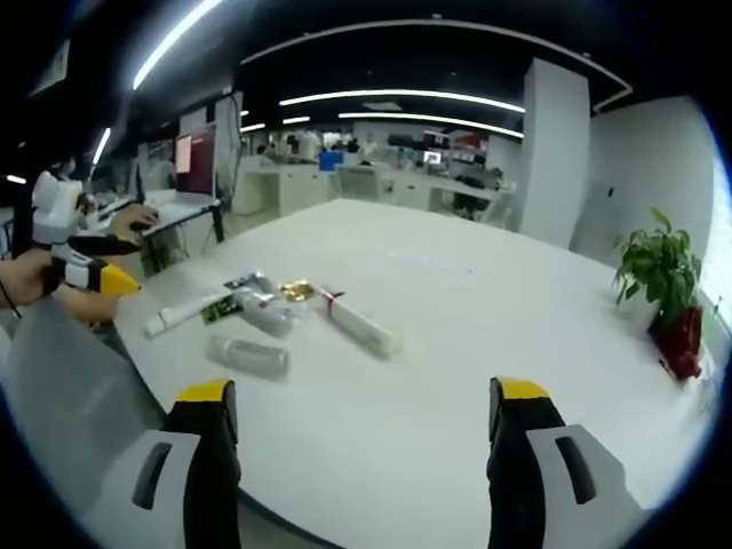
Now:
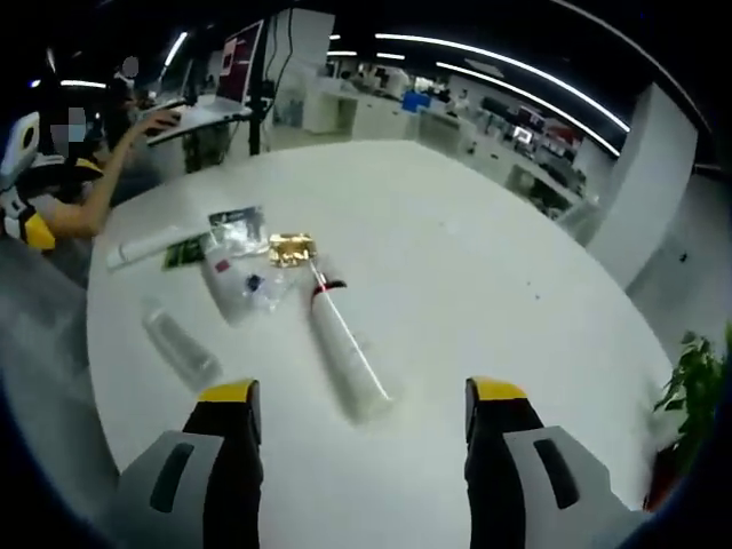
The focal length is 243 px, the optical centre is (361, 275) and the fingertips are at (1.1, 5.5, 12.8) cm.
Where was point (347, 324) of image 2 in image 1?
[357, 309]
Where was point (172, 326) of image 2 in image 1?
[247, 344]
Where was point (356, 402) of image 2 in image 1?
[379, 344]
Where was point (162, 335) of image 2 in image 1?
[243, 351]
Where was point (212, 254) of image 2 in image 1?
[250, 301]
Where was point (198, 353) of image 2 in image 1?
[276, 350]
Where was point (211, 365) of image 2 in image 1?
[285, 355]
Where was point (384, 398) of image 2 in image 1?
[397, 340]
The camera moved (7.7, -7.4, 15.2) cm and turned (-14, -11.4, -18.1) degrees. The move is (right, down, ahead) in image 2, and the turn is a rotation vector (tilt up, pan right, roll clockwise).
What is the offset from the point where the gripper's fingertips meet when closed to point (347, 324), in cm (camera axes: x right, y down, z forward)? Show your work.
Match in image 1: (357, 309)
Lens distortion: small
Without the rotation = (357, 309) rotated by (14, 11.4, 18.1) degrees = (404, 255)
Shift in y = 255 − 324 = -69 px
Pixels from centre = 255 − 275 = -20 px
Depth = (focal length × move down − pixels from centre × move ahead) / shift = (243 × (-7.4) − (-20) × 15.2) / (-69) = (-1798.2 − (-304)) / (-69) = -1494.2 / (-69) = 21.7 cm
Right of the camera = (x − centre x) × depth / focal length = (347 − 361) × 21.7 / 243 = -1.3 cm
Down from the camera = (y − centre y) × depth / focal length = (324 − 275) × 21.7 / 243 = 4.4 cm
From the fingertips = (right, down, depth) − fingertips = (-1.3, 4.4, 21.7) − (1.1, 5.5, 12.8) = (-2.4, -1.1, 8.9) cm
Between the fingers? no
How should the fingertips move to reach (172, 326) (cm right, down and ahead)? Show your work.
Match in image 1: (247, 344)
Lens distortion: too large to triangulate
Depth by eye ≈ 17.6 cm
Right of the camera ≈ -18.0 cm
Down from the camera ≈ 4.8 cm
From the fingertips = (right, down, depth) − fingertips = (-18.0, 4.8, 17.6) − (1.1, 5.5, 12.8) = (-19.1, -0.7, 4.8) cm
Between the fingers? no
